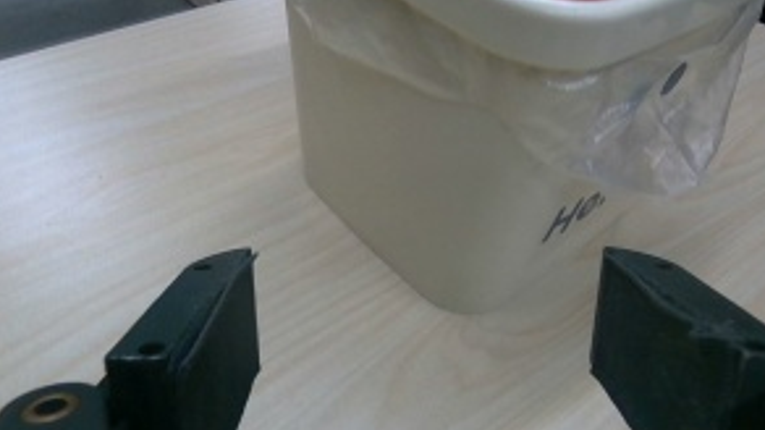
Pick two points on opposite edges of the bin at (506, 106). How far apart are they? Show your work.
Real size ≈ 18.2 cm
Edge pixels: (299, 124), (724, 124)
Apparent size = 724 - 299 = 425 px
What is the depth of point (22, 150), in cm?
31.3
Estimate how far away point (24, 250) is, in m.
0.267
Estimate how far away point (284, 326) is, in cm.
25.1
